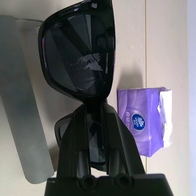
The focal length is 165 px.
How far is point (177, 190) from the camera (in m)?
0.640
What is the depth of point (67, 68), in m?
0.115
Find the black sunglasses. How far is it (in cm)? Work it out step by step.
Position in the image: (77, 49)
Edges: (38, 51), (114, 51)
Apparent size = 114 - 38 = 76 px
True size ≈ 5.2 cm
Distance from the camera = focal length × true size / apparent size = 165 × 5.2 / 76 = 11.3 cm
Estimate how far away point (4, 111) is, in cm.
16.4
